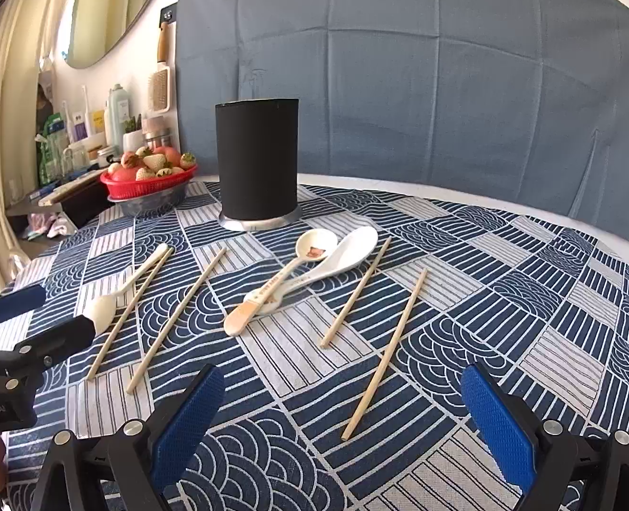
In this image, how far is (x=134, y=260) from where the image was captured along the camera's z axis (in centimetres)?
29.7

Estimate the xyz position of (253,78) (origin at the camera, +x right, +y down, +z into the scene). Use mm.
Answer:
(-134, -374, 524)

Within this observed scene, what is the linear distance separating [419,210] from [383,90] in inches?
9.66

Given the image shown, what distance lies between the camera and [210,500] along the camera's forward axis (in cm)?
9.6

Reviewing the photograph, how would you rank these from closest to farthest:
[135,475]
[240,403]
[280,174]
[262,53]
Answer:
[135,475] → [240,403] → [280,174] → [262,53]

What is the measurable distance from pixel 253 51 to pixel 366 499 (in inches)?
27.07

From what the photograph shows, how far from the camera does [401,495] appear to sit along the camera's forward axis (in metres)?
0.098

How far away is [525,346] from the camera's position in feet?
0.582

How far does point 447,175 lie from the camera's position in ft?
1.679

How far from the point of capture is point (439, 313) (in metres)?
0.219

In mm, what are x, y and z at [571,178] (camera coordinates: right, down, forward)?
(520, -179, 414)

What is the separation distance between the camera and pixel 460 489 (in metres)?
0.095

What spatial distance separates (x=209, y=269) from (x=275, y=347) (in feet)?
0.407

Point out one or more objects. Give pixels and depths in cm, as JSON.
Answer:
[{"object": "plain white ceramic spoon", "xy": [340, 258], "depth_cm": 27.6}, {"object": "printed ceramic spoon", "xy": [278, 279], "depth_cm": 24.2}]

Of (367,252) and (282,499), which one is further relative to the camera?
(367,252)

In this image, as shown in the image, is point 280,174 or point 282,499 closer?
point 282,499

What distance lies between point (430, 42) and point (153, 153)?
52.2 cm

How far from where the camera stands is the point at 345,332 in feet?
0.663
